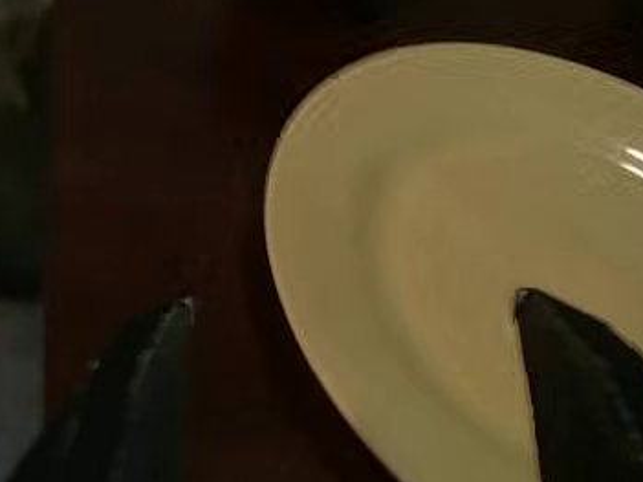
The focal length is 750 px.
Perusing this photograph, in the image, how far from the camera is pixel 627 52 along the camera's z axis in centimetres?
34.4

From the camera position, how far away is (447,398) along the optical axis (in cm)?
19.1

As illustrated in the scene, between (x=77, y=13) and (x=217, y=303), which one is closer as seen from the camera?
(x=217, y=303)

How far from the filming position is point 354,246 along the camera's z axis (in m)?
0.213

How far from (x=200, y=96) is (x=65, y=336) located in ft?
0.327

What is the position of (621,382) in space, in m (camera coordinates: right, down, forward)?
(0.033, 0.016, 0.085)

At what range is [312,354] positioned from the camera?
17.3 centimetres

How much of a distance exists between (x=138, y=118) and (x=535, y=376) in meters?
0.174

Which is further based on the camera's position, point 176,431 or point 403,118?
point 403,118

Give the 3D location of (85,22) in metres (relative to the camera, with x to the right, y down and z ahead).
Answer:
(-0.086, -0.079, 0.265)

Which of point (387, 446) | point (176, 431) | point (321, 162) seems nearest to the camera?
point (176, 431)

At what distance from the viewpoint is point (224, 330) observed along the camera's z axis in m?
0.194

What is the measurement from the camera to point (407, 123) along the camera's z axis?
24.9 centimetres

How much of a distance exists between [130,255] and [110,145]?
0.144ft

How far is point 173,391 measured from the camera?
3.70 inches

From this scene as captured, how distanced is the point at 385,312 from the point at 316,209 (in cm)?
3.4

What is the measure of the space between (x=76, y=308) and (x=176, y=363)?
0.106m

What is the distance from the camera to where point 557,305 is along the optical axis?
10.1 centimetres

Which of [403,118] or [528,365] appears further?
[403,118]

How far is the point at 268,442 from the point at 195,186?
0.277 feet

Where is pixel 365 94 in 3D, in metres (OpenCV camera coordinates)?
(0.014, -0.047, 0.241)

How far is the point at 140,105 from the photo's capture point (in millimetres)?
244

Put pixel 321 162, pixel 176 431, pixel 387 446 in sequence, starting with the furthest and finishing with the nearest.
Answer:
pixel 321 162 → pixel 387 446 → pixel 176 431
